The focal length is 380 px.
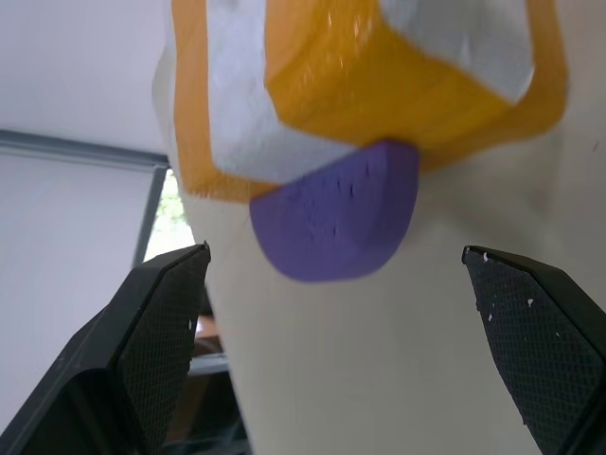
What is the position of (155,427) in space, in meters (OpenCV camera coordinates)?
(-0.026, 0.035, 0.065)

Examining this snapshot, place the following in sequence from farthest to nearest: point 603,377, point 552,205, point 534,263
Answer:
point 552,205
point 534,263
point 603,377

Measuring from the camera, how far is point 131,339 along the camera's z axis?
0.061m

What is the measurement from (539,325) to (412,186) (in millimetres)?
66

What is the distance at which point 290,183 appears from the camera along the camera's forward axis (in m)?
0.163

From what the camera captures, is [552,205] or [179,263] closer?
[179,263]

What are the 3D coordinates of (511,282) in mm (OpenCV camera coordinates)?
(45, 12, 80)

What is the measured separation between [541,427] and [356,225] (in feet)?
0.262

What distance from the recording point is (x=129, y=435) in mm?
61

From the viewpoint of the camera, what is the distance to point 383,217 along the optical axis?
5.01 inches

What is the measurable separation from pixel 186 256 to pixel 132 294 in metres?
0.021

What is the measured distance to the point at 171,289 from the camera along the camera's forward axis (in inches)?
2.97

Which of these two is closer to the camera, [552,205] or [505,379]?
[505,379]

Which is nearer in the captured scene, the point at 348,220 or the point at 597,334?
the point at 597,334

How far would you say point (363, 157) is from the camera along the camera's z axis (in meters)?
0.128

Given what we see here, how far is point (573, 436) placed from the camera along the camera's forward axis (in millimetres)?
62

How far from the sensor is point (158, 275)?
7.3cm

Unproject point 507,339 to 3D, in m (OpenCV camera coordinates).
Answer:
(0.045, 0.025, 0.081)

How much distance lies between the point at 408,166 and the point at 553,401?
0.079 m

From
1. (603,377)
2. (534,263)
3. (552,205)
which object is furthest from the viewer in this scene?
(552,205)

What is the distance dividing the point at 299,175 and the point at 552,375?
0.110 metres

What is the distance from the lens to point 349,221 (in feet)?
0.449

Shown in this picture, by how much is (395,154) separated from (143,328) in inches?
3.59
